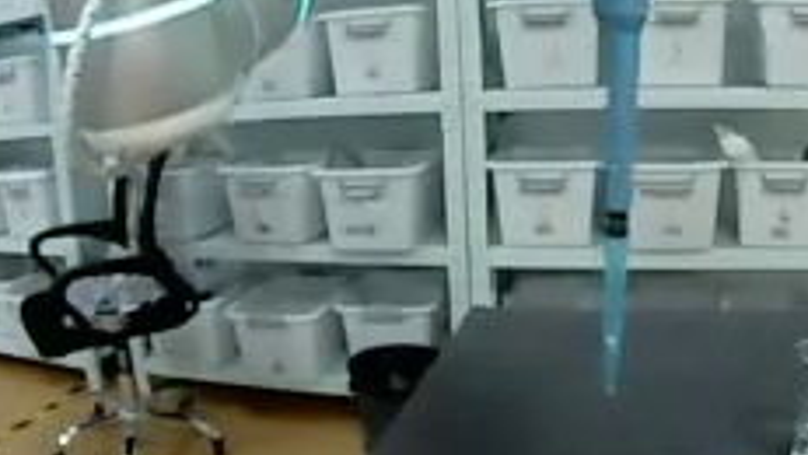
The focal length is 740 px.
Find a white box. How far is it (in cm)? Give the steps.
Location: (379, 43)
Edge pixels: (329, 54), (430, 47)
Size in pixels = √((430 - 329)² + (54 - 47)²) = 101 px
True size ≈ 28.2 cm
Depth = focal length × true size / size in pixels = 740 × 28.2 / 101 = 206.6 cm
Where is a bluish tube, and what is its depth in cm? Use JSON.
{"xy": [620, 1], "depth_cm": 23.2}
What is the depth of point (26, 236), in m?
2.399
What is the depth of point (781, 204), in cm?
176.2
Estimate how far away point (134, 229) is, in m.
1.946
